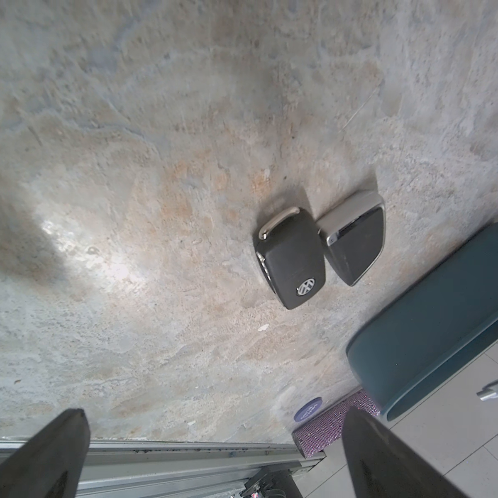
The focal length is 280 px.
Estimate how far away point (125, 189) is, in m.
0.099
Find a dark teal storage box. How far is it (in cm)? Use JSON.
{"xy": [483, 289], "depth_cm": 25.5}
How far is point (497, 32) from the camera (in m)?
0.138
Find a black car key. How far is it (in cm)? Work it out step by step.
Pixel: (290, 256)
Opposite edges: (261, 270), (320, 245)
Apparent size = sqrt((320 - 261)**2 + (270 - 245)**2) = 64 px
True size ~ 3.4 cm
Distance = focal length * true size / apparent size = 280 * 3.4 / 64 = 14.9 cm
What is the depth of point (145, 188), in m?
0.102
